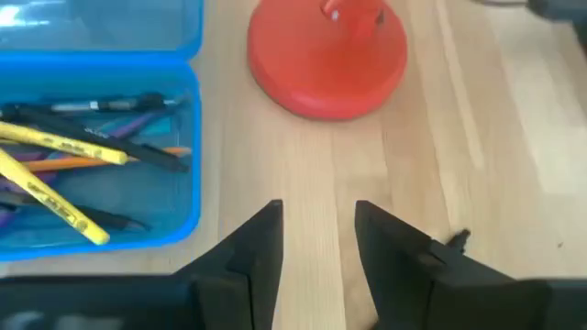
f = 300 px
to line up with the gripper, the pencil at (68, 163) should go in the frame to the right.
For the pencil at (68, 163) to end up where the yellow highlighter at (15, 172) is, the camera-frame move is 0.024 m left, 0.006 m down and 0.015 m back.
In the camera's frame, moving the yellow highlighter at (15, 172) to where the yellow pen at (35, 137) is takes 0.001 m right, 0.024 m up and 0.014 m forward.
